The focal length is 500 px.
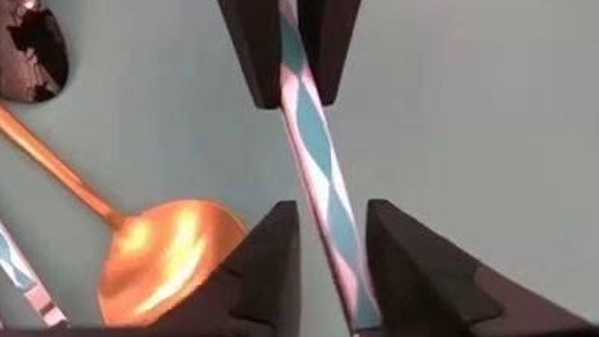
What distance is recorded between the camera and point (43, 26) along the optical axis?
18.7 cm

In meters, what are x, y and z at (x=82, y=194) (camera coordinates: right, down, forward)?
(-0.074, 0.009, 0.169)

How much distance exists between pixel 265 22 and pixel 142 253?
84 mm

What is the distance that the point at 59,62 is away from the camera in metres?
0.187

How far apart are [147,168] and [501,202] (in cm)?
13.3

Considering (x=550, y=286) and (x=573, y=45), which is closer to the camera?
(x=550, y=286)

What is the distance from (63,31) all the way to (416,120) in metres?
0.146

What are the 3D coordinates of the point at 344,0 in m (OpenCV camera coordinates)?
(0.010, -0.038, 0.113)

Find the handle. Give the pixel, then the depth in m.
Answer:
(319, 199), 0.104 m

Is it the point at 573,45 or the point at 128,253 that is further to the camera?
the point at 573,45

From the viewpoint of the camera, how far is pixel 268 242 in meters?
0.084

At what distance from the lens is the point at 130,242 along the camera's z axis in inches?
6.31

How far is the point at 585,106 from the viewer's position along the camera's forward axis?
0.700 feet

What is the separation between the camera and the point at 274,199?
18.2 centimetres

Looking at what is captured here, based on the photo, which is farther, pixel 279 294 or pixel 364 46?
pixel 364 46

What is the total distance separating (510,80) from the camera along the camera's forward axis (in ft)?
0.700

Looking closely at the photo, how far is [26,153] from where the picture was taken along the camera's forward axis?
17.4cm

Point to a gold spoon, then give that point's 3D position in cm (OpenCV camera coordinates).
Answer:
(167, 257), at (-3.9, 2.6, 14.9)

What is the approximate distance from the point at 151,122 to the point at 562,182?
16.0 centimetres
